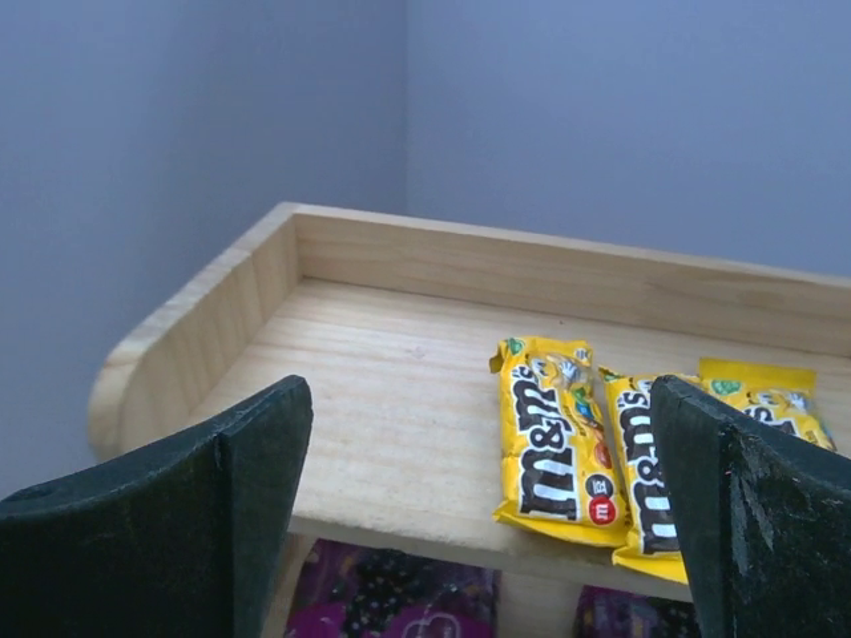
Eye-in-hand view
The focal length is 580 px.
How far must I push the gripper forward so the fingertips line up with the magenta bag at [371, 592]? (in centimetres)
1.5
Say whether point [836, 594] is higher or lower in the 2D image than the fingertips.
lower
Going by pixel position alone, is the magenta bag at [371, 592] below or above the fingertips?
below
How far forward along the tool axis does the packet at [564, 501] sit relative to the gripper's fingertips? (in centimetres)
1.1
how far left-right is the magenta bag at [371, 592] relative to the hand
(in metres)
0.071 to the left
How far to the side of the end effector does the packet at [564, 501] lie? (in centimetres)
3.3 to the right
